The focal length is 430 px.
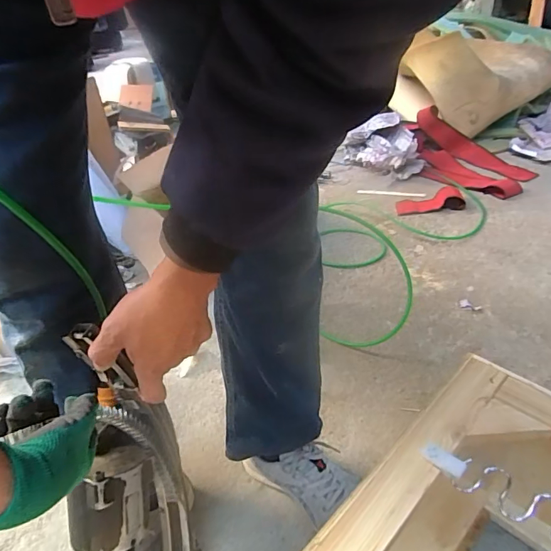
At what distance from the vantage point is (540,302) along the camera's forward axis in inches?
40.77

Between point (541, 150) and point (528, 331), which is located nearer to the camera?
point (528, 331)

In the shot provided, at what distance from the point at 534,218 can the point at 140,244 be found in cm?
123.8

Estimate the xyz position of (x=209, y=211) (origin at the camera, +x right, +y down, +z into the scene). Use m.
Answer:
(-0.052, -0.050, 0.338)

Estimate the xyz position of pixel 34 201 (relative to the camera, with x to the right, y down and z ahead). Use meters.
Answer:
(-0.225, -0.069, 0.403)

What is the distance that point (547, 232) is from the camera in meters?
1.284

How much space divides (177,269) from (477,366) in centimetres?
42.3

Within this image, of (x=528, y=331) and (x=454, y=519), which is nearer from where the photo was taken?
(x=454, y=519)

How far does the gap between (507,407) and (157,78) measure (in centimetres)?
247.7

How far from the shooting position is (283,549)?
64.8cm

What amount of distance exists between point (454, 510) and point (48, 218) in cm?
63.6

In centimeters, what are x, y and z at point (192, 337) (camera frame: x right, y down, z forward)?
(-8.3, 6.2, 43.1)

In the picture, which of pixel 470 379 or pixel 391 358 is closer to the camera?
pixel 470 379

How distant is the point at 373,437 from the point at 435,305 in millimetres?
426

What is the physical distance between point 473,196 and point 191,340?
136.0cm

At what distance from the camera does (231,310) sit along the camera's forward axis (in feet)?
1.782

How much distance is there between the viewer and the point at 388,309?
108.3cm

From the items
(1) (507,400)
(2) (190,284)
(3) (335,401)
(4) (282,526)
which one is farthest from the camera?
(3) (335,401)

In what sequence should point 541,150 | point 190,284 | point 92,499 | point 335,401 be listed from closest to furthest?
point 190,284 < point 92,499 < point 335,401 < point 541,150

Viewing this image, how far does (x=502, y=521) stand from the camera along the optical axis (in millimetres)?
631

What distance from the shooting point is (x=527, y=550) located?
60.4 centimetres

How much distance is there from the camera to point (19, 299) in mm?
424

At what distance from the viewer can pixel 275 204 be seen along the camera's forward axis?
341 millimetres
